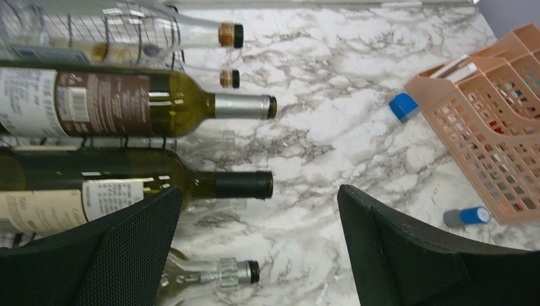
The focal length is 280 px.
which way does the black cap at (x=239, y=28) need to move to get to the wine bottle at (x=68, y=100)? left or right? left
moving the gripper 14 cm forward: do the fingertips end up past the black cap at (x=239, y=28)? Answer yes or no. No
Determine whether a 30 cm forward translation of the gripper moves the fingertips beyond the point level with the wine bottle. Answer yes or no. Yes
Should the black cap at (x=239, y=28) go down or up in the frame in order to reach the wine bottle? down
